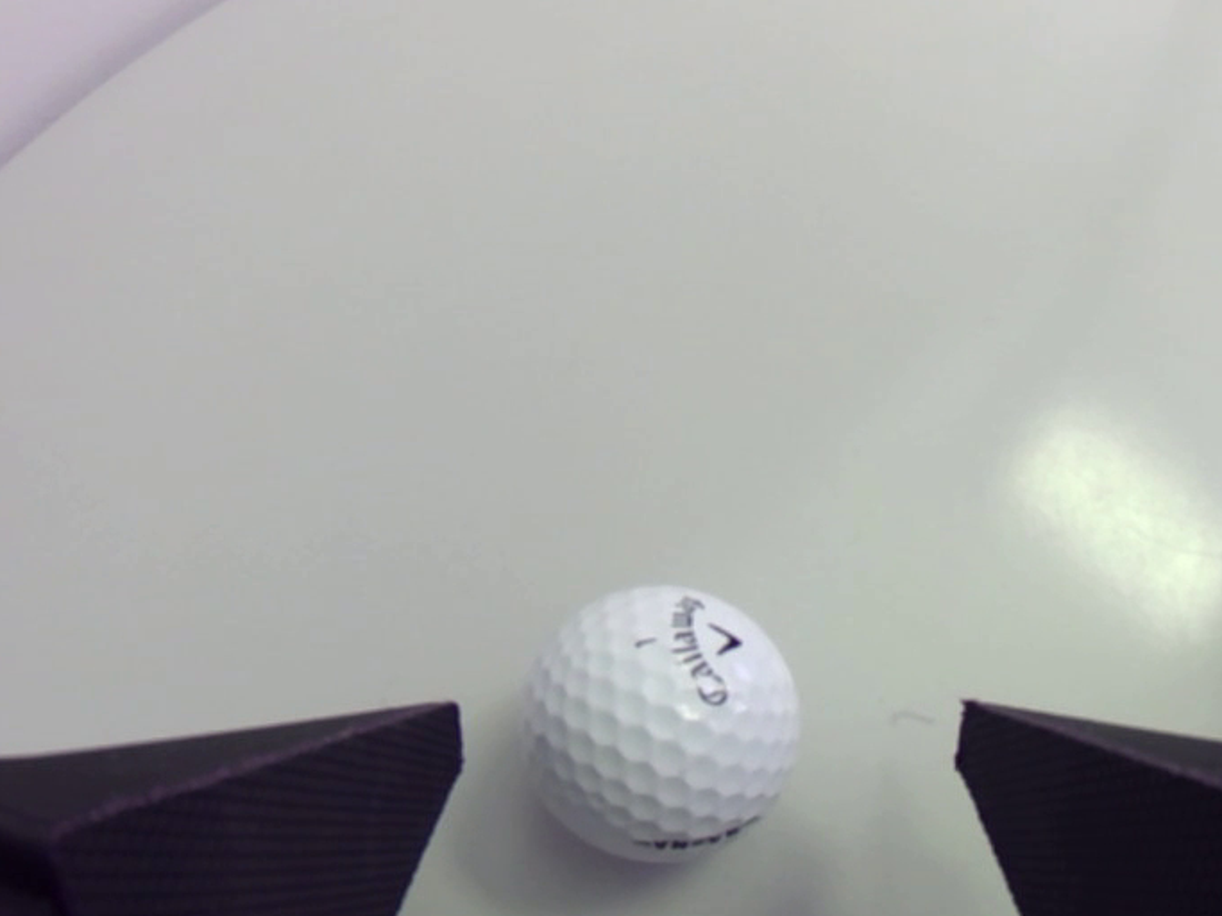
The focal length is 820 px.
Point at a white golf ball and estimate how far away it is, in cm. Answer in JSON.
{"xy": [662, 721], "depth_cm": 10.6}
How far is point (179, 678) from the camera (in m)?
0.150
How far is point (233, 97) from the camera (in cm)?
23.9
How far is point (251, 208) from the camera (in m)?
0.209
